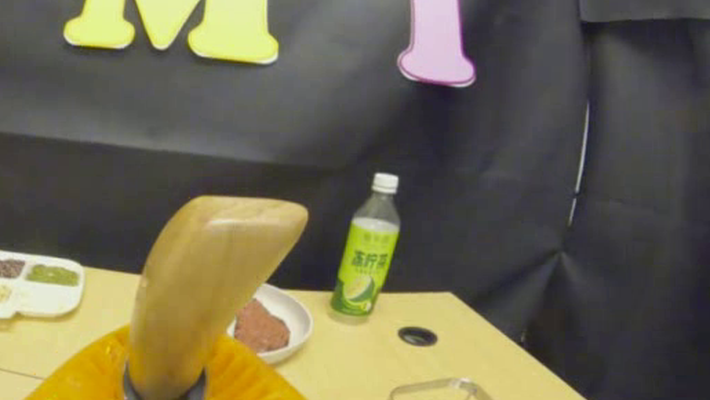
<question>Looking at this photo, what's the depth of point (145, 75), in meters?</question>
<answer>0.574 m.</answer>
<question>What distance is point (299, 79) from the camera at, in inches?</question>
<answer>26.2 in, roughly.</answer>
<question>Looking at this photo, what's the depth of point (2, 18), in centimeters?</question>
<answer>I'd say 44.9 cm.</answer>
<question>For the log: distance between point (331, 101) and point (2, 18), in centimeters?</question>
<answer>That's roughly 54.8 cm.</answer>
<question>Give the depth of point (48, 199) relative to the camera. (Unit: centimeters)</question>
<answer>I'd estimate 54.0 cm.</answer>
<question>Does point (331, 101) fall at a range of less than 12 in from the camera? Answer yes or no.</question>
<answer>no</answer>
